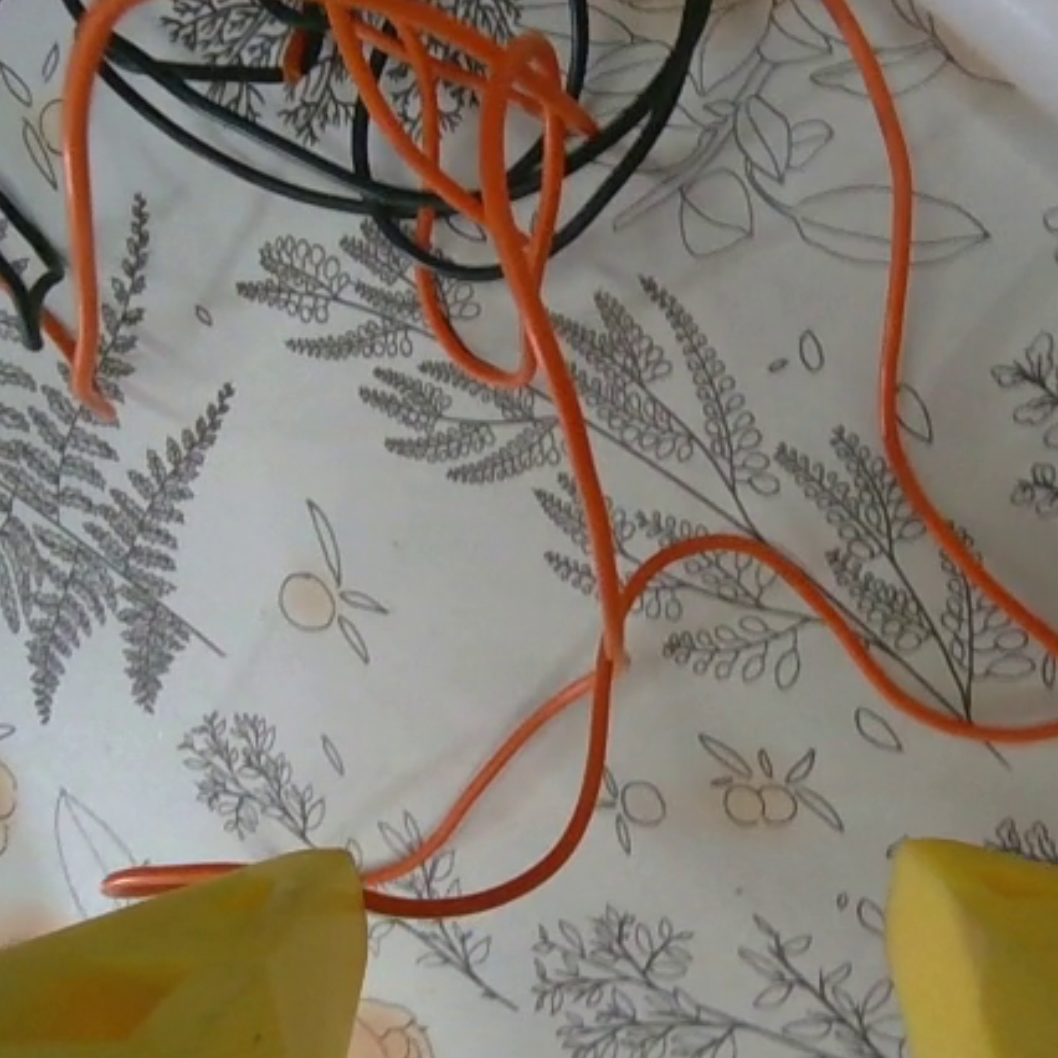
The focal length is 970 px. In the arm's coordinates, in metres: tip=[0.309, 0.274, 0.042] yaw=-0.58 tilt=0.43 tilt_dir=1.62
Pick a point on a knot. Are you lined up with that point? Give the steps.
Knot: pixel (433, 75)
Going straight down, the gripper lands at: (681, 786)
Error right in the image ≈ -0.028 m
Error up in the image ≈ 0.087 m
Image right, in the arm's axes = (cos(yaw), sin(yaw)) = (cos(-0.58), sin(-0.58)) = (0.836, -0.548)
Image up, in the arm's axes = (-sin(yaw), cos(yaw)) = (0.548, 0.836)
Move = error right * image right + error up * image up = -0.028 * (0.836, -0.548) + 0.087 * (0.548, 0.836) = (0.024, 0.088) m
Goal = tip + move = (0.309, 0.274) + (0.024, 0.088) = (0.333, 0.362) m
Length of the move = sqrt(0.024^2 + 0.088^2) = 0.091 m
Lined up (within 0.02 m)? 0.091 >= 0.02, so no
